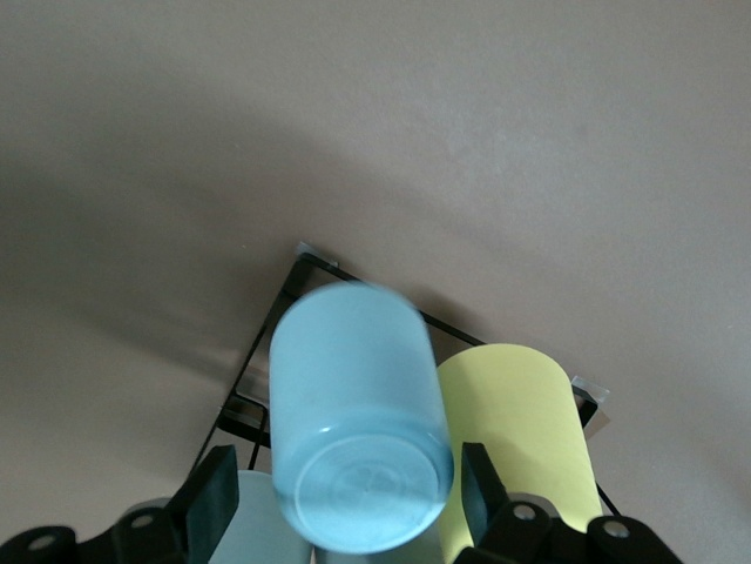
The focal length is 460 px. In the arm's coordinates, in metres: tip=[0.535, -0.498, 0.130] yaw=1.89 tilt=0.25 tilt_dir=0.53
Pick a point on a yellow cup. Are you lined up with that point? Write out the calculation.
Yellow cup: pixel (516, 423)
Going straight down, the gripper lands at: (350, 459)
Offset right in the picture ≈ 0.065 m
Offset up in the picture ≈ 0.004 m
Picture right, in the arm's axes = (cos(yaw), sin(yaw)) = (cos(1.89), sin(1.89)) = (-0.314, 0.949)
Picture up, in the arm's axes = (-sin(yaw), cos(yaw)) = (-0.949, -0.314)
Move = offset right × picture right + offset up × picture up = 0.065 × (-0.314, 0.949) + 0.004 × (-0.949, -0.314) = (-0.024, 0.060) m
Goal = tip + move = (0.535, -0.498) + (-0.024, 0.060) = (0.511, -0.438) m
Length of the move = √((-0.024)² + 0.060²) = 0.065 m
Lined up (within 0.02 m)? 0.065 ≥ 0.02, so no
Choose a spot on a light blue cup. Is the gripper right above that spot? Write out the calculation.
Light blue cup: pixel (358, 423)
Going straight down, the gripper lands at: (350, 459)
Offset right in the picture ≈ 0.004 m
Offset up in the picture ≈ 0.025 m
Picture right, in the arm's axes = (cos(yaw), sin(yaw)) = (cos(1.89), sin(1.89)) = (-0.314, 0.949)
Picture up, in the arm's axes = (-sin(yaw), cos(yaw)) = (-0.949, -0.314)
Move = offset right × picture right + offset up × picture up = 0.004 × (-0.314, 0.949) + 0.025 × (-0.949, -0.314) = (-0.025, -0.004) m
Goal = tip + move = (0.535, -0.498) + (-0.025, -0.004) = (0.510, -0.502) m
Length of the move = √((-0.025)² + (-0.004)²) = 0.025 m
Lined up (within 0.02 m)? 0.025 ≥ 0.02, so no
